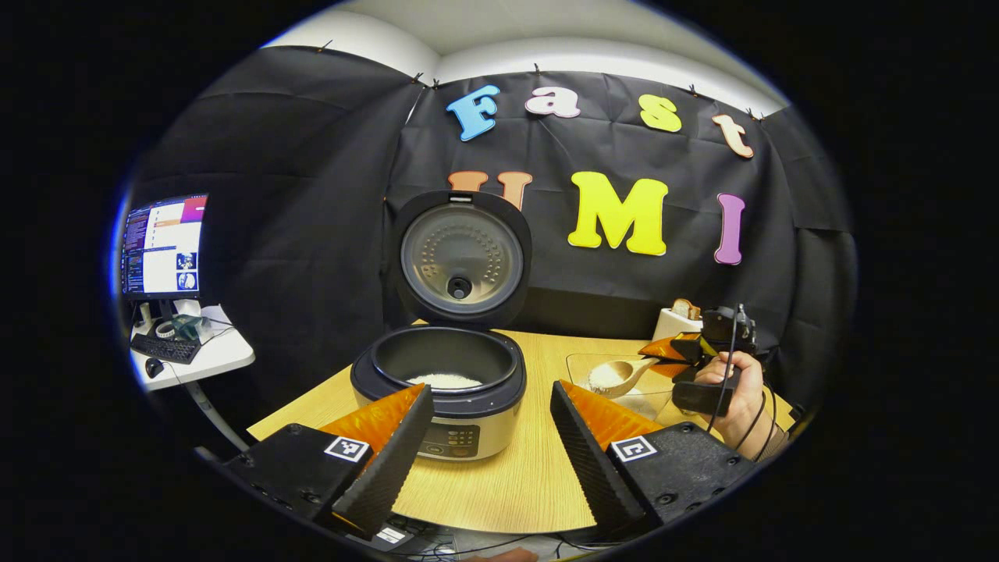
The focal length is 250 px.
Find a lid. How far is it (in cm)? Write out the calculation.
Pixel: (463, 232)
Edge pixels: (399, 255), (529, 261)
Span in the image = sqrt((529 - 399)^2 + (261 - 255)^2) = 130 px
Actual span: about 19.8 cm
Depth = focal length * actual span / span in the image = 250 * 19.8 / 130 = 38.1 cm
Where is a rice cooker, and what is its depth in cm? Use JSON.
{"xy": [459, 270], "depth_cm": 38.1}
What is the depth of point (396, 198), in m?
0.869
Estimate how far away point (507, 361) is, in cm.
30.9
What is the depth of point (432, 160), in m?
0.859
